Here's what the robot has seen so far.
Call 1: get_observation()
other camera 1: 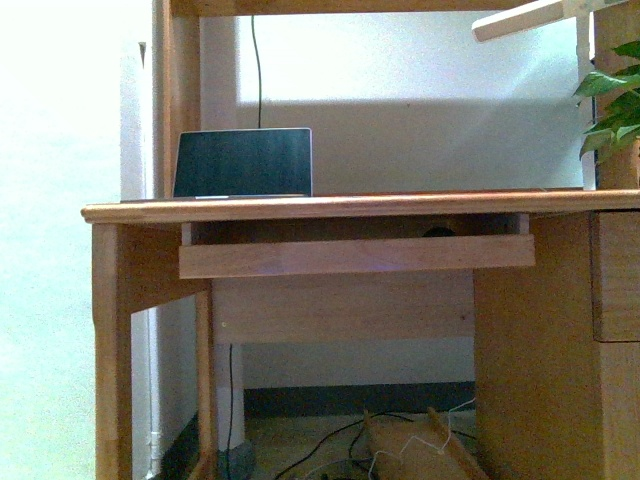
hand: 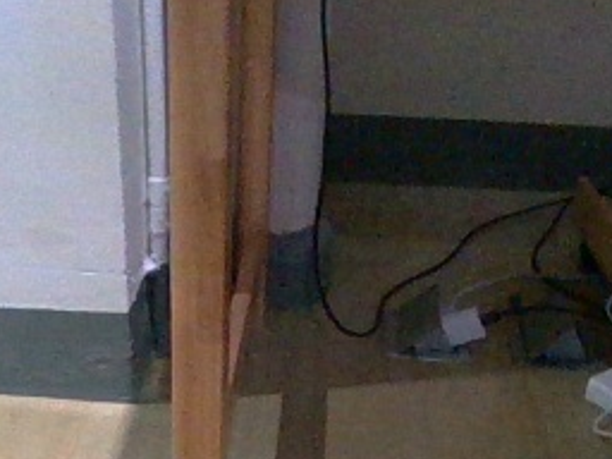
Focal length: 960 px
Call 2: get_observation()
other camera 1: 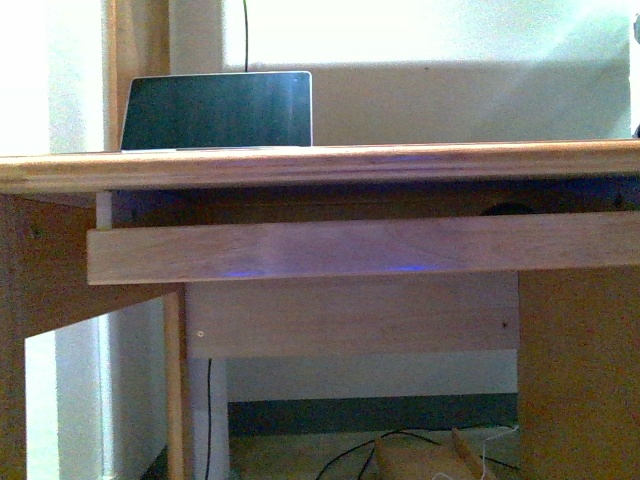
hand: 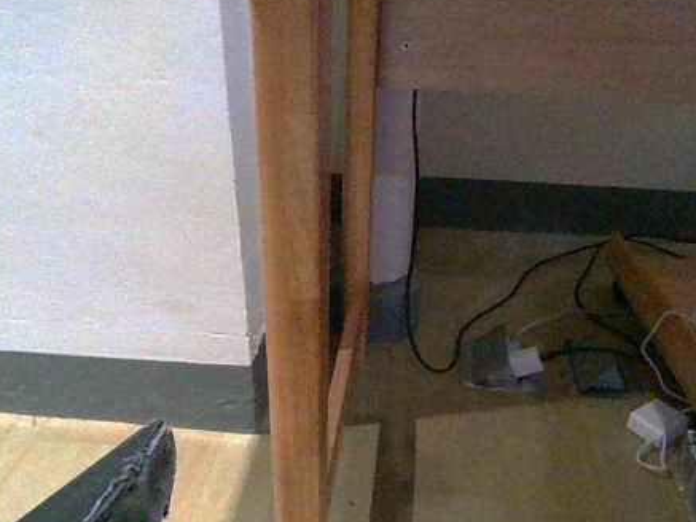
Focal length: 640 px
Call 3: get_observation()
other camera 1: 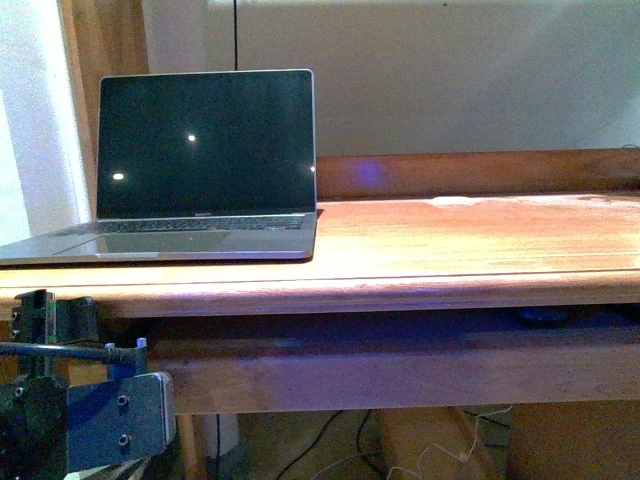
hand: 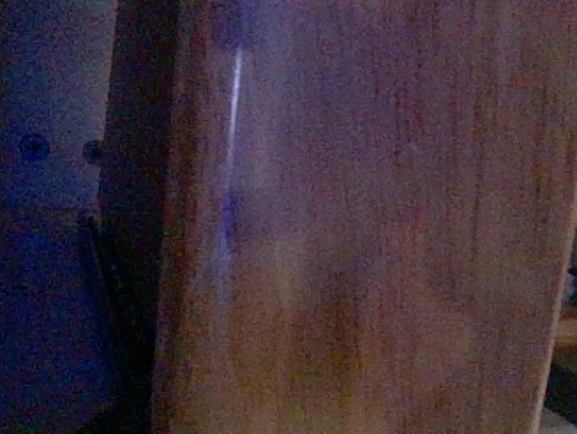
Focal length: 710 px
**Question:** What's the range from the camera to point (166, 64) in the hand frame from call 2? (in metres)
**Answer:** Approx. 0.612 m

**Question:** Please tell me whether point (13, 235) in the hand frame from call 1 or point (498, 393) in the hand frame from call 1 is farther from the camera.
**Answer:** Point (498, 393) in the hand frame from call 1

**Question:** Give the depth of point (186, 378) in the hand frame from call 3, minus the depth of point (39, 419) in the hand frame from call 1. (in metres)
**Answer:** -0.898 m

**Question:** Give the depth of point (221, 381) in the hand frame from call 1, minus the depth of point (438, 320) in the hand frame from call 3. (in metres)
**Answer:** 0.607 m

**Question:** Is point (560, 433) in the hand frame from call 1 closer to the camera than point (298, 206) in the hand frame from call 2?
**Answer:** No

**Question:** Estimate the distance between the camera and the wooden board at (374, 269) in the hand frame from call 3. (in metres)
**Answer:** Approx. 0.074 m

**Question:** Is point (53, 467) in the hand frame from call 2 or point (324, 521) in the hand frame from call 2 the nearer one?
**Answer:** Point (324, 521) in the hand frame from call 2

